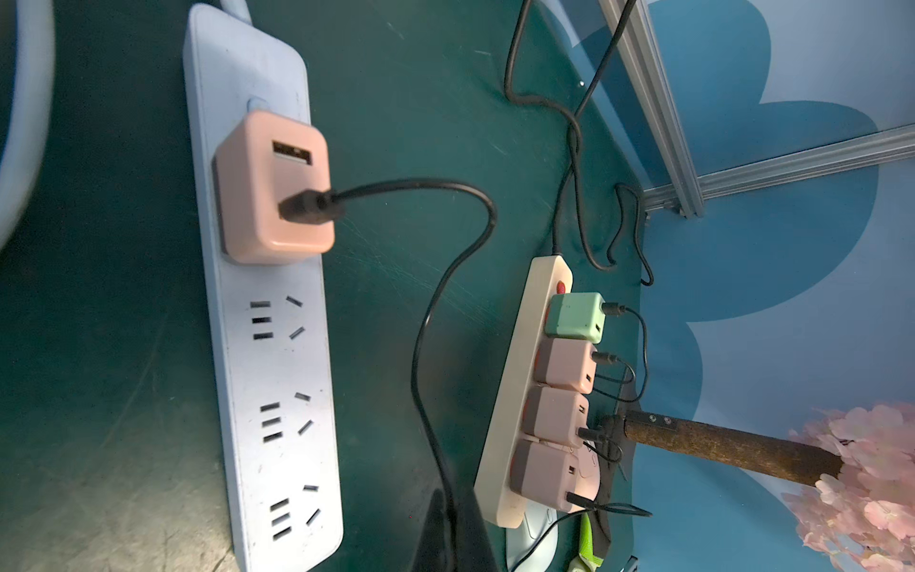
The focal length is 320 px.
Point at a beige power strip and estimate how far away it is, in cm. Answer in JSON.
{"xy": [515, 396], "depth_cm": 28.7}
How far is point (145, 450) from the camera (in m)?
0.129
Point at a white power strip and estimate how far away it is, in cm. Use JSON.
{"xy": [277, 396], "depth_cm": 13.8}
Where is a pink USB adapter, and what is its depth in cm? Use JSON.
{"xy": [272, 188], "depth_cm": 9.8}
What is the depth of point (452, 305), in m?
0.256
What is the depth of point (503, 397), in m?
0.293
